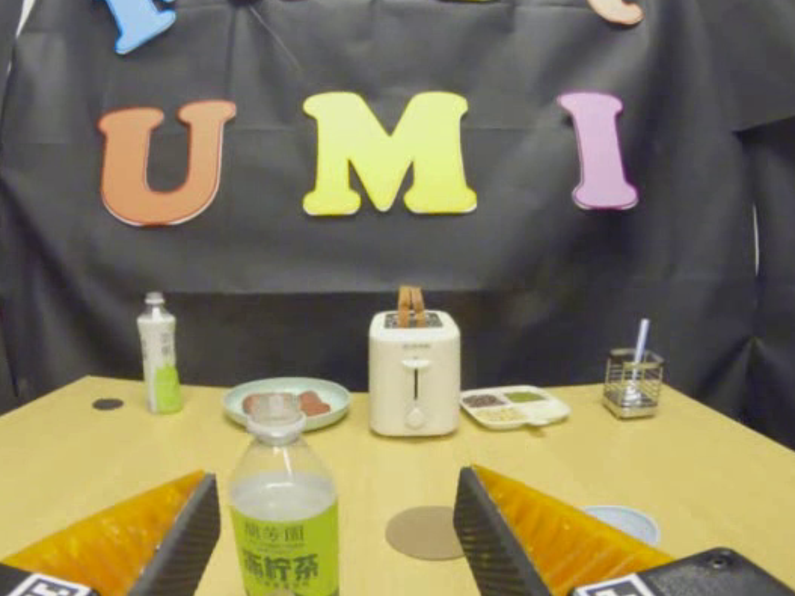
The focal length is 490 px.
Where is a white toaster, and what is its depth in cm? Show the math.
Pixel: (415, 349)
Edge pixels: (370, 373), (459, 373)
Size in pixels = 459 - 370 = 89 px
True size ≈ 11.9 cm
Depth = focal length × true size / size in pixels = 490 × 11.9 / 89 = 65.5 cm
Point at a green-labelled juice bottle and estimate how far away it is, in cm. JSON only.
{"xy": [281, 497], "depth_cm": 22.0}
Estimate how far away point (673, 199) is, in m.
0.91
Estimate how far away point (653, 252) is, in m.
0.91
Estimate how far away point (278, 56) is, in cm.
95.4
